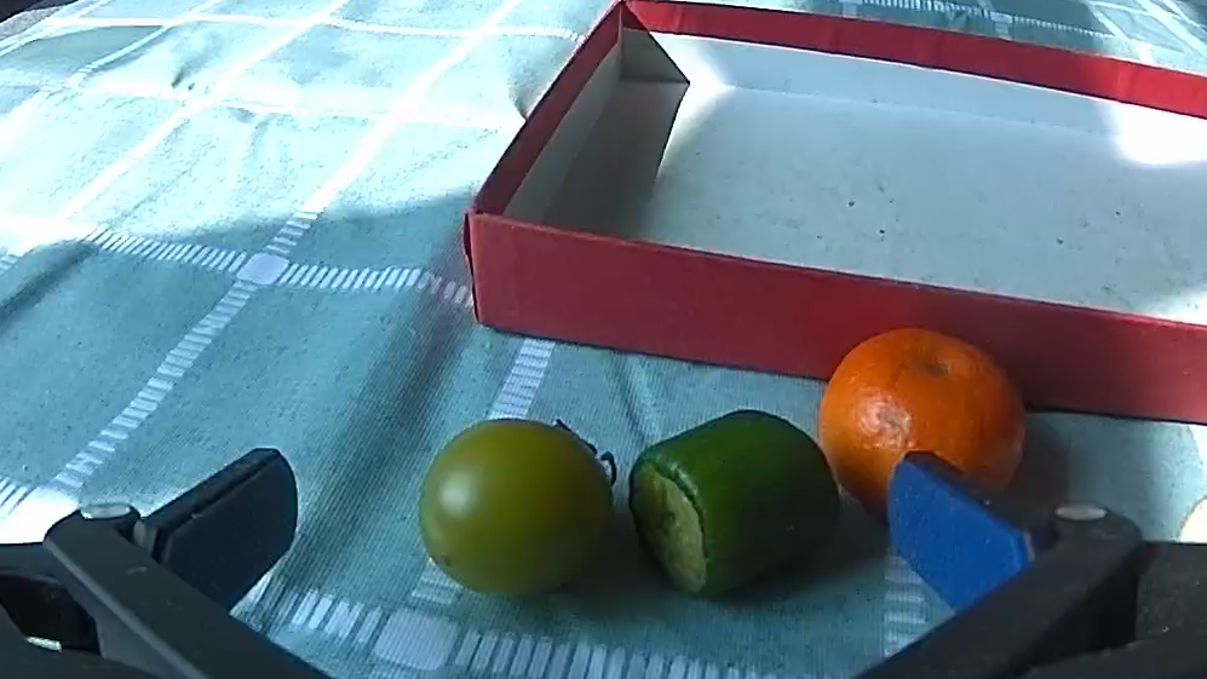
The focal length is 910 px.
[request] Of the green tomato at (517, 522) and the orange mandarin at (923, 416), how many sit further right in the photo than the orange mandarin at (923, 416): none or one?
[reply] None.
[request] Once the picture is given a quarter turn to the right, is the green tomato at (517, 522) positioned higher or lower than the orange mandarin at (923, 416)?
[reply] Higher.
